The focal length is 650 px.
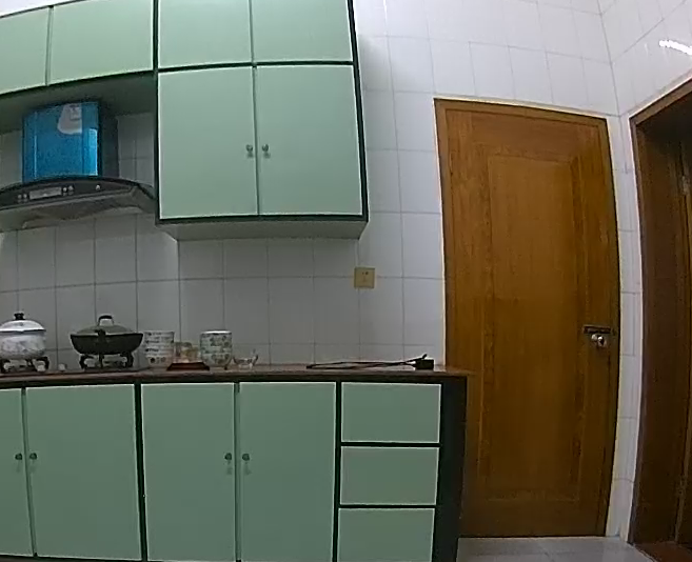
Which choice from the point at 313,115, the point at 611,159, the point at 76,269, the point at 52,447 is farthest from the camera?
the point at 611,159

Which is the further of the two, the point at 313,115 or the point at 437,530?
the point at 313,115

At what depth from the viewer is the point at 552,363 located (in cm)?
294.5

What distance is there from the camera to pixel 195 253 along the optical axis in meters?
2.86

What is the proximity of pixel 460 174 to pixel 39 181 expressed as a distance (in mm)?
1824

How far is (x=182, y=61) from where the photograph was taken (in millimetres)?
2479

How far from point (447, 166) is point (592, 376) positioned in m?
1.18

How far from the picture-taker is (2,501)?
2.19m

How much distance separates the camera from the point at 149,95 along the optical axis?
2.68 metres

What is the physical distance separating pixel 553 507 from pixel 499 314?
95.6cm

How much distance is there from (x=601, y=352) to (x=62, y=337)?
8.365 ft

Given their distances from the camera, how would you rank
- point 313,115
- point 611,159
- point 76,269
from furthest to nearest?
1. point 611,159
2. point 76,269
3. point 313,115

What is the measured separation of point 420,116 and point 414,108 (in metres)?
0.04

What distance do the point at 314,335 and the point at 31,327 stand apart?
4.032 ft

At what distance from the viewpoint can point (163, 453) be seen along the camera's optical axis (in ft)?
7.37

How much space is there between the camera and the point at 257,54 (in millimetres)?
2499

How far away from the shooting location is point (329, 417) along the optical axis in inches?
90.31

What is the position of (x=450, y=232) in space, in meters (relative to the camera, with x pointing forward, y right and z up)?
(2.952, 0.477, 0.237)

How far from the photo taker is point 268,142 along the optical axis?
2467 millimetres

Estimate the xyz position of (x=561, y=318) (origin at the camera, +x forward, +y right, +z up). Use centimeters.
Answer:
(296.4, 102.5, -12.7)

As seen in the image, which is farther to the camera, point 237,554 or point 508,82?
point 508,82

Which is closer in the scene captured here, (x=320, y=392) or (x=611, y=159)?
(x=320, y=392)

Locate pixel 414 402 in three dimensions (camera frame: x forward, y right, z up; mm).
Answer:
(2318, 251, -431)
